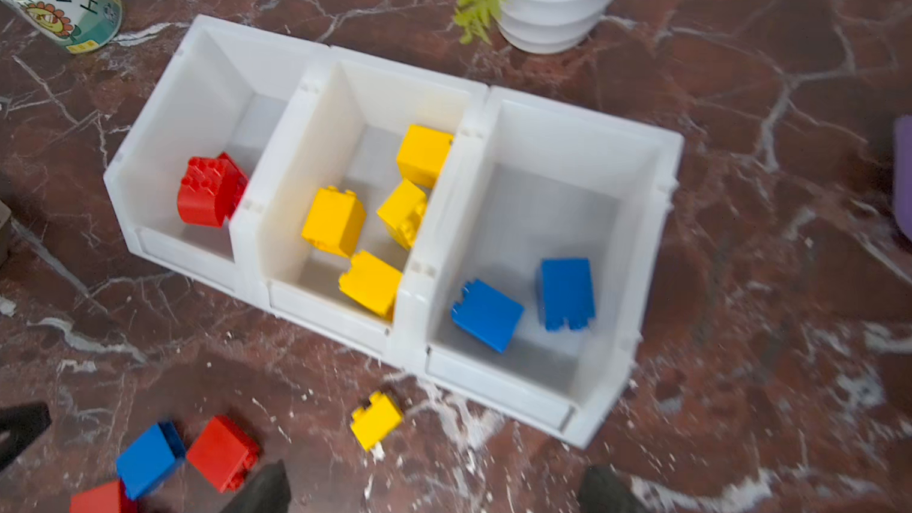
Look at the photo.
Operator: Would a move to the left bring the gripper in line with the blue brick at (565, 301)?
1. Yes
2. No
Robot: 2
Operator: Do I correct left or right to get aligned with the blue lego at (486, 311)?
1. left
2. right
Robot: 2
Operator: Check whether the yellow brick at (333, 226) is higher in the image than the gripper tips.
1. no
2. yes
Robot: 2
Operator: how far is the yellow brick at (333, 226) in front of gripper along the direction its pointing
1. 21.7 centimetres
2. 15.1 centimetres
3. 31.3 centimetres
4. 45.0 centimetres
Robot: 1
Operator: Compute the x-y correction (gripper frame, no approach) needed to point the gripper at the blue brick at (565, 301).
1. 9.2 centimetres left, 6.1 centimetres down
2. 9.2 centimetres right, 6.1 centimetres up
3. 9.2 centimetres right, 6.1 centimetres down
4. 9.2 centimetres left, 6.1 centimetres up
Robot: 3
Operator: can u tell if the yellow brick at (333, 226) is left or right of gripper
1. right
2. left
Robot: 2
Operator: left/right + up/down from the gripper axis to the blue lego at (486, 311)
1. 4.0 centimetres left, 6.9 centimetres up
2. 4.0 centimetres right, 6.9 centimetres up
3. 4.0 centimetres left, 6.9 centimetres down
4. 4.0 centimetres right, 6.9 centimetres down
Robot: 4
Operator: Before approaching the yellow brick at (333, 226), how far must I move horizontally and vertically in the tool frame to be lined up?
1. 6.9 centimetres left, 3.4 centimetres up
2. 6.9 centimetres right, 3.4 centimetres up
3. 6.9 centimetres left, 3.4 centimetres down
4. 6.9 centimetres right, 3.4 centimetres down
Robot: 3
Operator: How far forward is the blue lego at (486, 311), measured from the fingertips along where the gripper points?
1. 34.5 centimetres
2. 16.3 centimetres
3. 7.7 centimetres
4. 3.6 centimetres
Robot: 2
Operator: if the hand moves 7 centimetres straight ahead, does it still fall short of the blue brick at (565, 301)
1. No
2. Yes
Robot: 2
